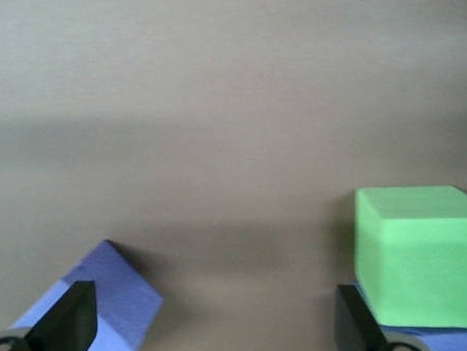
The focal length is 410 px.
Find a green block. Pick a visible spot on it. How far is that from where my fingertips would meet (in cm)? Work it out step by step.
Where the fingertips would meet: pixel (216, 304), depth: about 16.4 cm
Green block: pixel (428, 241), depth: about 20.4 cm
Ahead = object depth - fingertip depth = 20.4 - 16.4 = 4.0 cm
Right of the fingertips: about 10.5 cm
Down from the fingertips: about -1.7 cm
Straight-line distance = sqrt(ahead^2 + right^2 + down^2) = sqrt(4.0^2 + 10.5^2 + (-1.7)^2) = 11.4 cm
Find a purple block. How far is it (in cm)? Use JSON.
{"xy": [128, 303], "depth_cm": 25.6}
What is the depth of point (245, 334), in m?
0.288
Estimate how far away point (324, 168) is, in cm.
26.2
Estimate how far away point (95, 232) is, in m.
0.285
